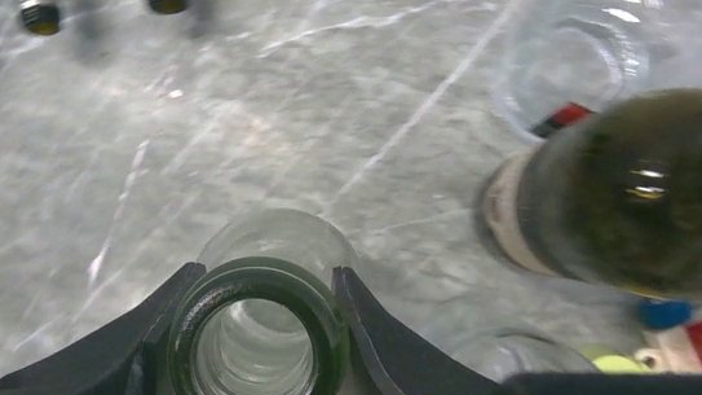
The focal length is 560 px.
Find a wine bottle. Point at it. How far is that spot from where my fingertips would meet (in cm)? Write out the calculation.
Where the fingertips would meet: at (267, 274), depth ≈ 14.9 cm
Wine bottle: at (654, 205), depth ≈ 17.1 cm
Forward = object depth - fingertip depth = 17.1 - 14.9 = 2.2 cm
Right of the fingertips ≈ 11.8 cm
Down from the fingertips ≈ -1.8 cm
Distance = √(forward² + right² + down²) = √(2.2² + 11.8² + (-1.8)²) = 12.1 cm
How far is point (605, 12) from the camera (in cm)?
24.7
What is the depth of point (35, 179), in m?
0.43
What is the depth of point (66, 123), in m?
0.43
